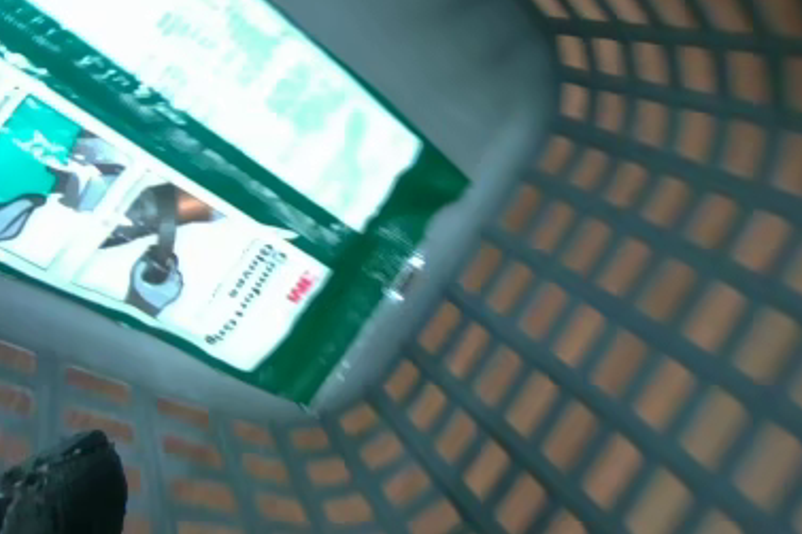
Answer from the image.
Question: Figure out the distance from the fingertips to the green packet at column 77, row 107. (Unit: centimetres) Use a full sentence.
Answer: The gap between the jaw tips and the green packet is about 20.7 centimeters.

